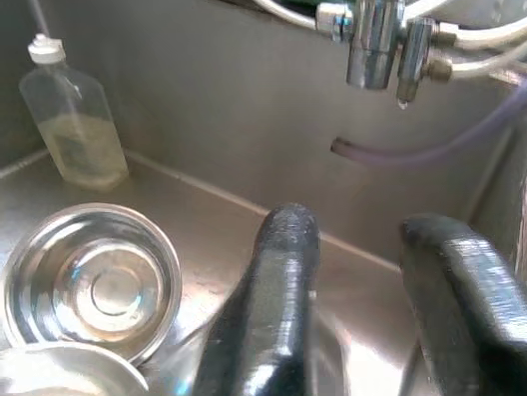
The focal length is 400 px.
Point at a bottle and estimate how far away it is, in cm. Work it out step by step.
Location: (65, 100)
Edge pixels: (36, 36), (108, 189)
Span in pixels = sqrt((108 - 36)**2 + (189 - 36)**2) = 169 px
Real span ~ 17.2 cm
Distance = focal length * real span / span in pixels = 400 * 17.2 / 169 = 40.7 cm
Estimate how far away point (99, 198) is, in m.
0.483
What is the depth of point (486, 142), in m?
0.307
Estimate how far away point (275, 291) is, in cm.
6.4
